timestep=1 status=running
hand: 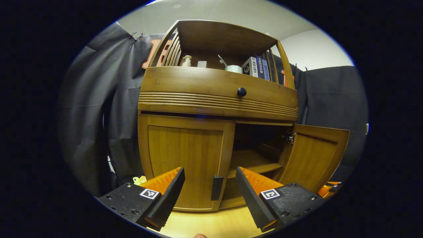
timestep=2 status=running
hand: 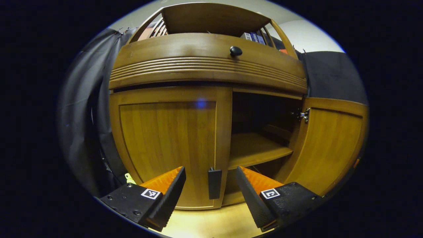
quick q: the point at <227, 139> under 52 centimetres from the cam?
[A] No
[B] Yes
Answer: [B]
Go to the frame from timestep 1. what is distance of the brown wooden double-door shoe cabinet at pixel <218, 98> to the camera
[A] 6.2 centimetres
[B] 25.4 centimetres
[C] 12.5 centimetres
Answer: [B]
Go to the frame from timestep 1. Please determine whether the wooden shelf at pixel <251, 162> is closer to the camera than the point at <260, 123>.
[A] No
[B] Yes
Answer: [A]
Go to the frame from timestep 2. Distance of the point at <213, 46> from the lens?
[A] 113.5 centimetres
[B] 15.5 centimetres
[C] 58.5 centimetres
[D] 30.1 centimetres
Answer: [B]
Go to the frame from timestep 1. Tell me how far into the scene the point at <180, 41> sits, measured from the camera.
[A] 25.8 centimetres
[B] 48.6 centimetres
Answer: [B]
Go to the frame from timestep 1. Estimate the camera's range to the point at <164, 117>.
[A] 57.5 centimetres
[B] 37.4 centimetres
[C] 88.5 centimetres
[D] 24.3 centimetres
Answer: [D]
